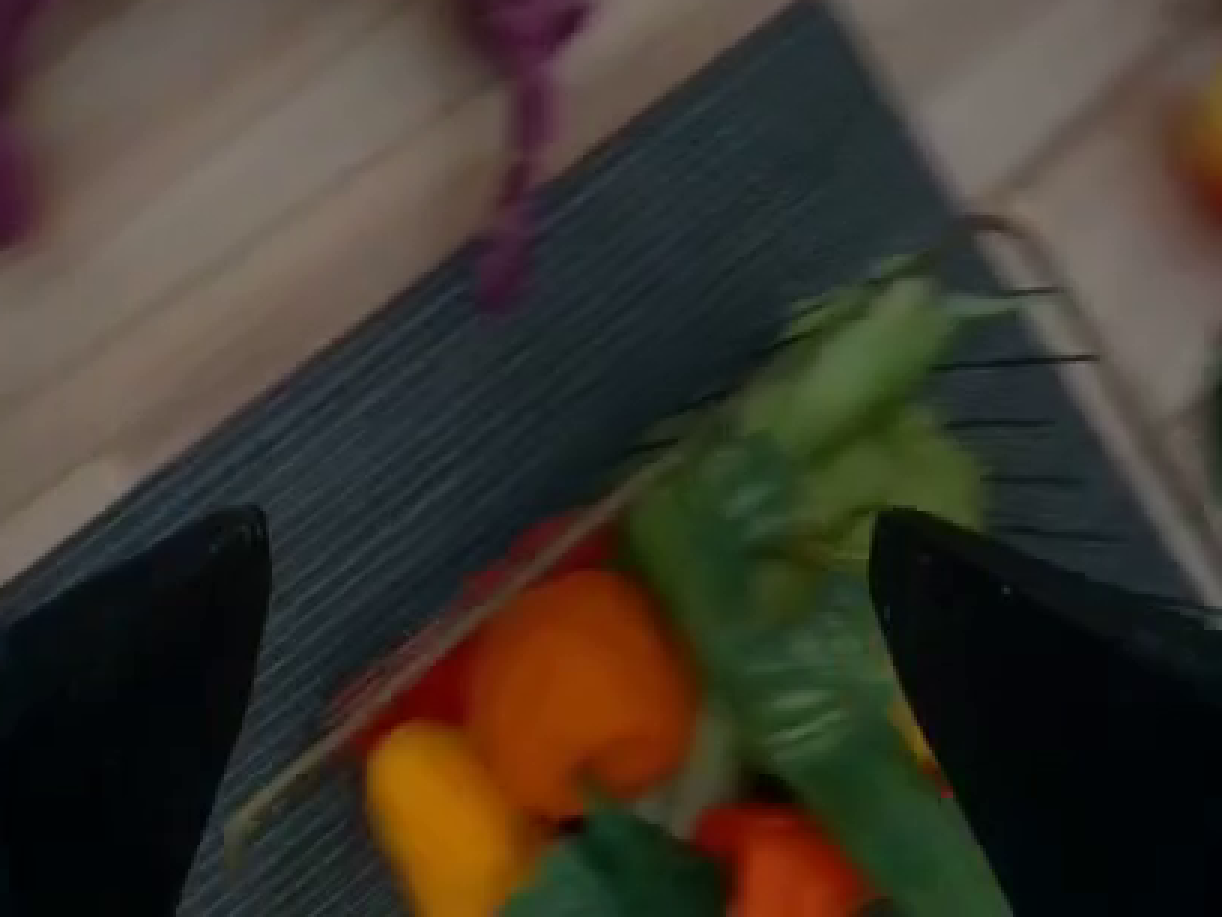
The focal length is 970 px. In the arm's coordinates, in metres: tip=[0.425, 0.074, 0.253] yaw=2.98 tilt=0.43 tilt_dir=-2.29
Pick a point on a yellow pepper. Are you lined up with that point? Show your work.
Yellow pepper: at (458, 837)
Spot straight below the gripper: (358, 450)
Error right in the image ≈ 0.023 m
Error up in the image ≈ -0.118 m
Image right, in the arm's axes = (cos(yaw), sin(yaw)) = (cos(2.98), sin(2.98)) = (-0.987, 0.161)
Image up, in the arm's axes = (-sin(yaw), cos(yaw)) = (-0.161, -0.987)
Move = error right * image right + error up * image up = 0.023 * (-0.987, 0.161) + (-0.118) * (-0.161, -0.987) = (-0.004, 0.120) m
Target = tip + move = (0.425, 0.074) + (-0.004, 0.120) = (0.421, 0.194) m
Length of the move = sqrt((-0.004)^2 + 0.120^2) = 0.120 m
Lined up (within 0.02 m)? 0.120 >= 0.02, so no
